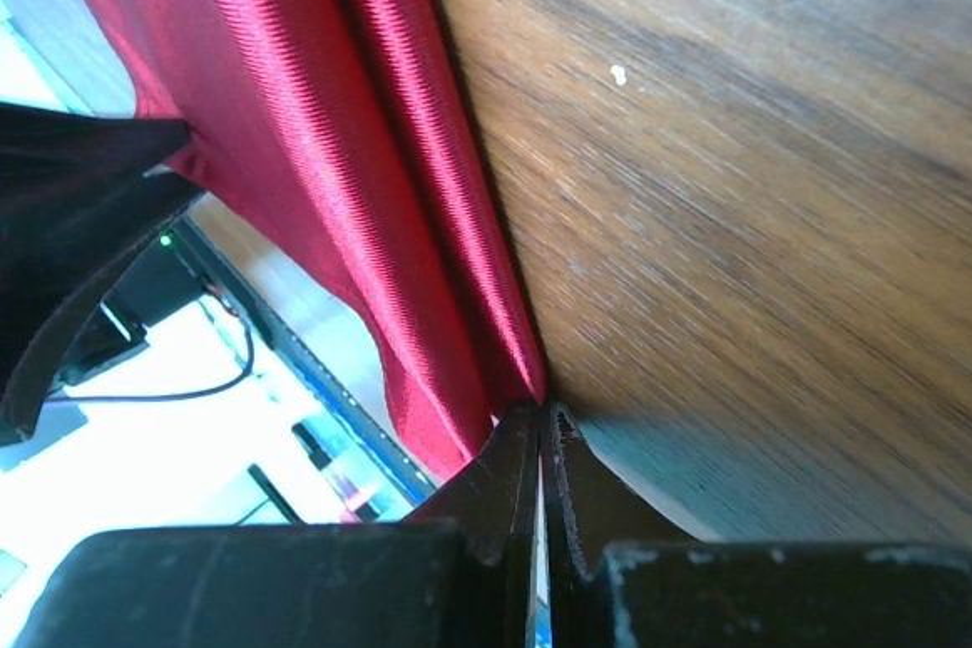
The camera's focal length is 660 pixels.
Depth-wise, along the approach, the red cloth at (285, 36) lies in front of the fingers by 0.8 cm.
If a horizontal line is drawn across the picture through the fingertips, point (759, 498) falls below it.
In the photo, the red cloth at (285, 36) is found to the left of the gripper.
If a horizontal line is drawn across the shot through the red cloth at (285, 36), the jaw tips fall below it.
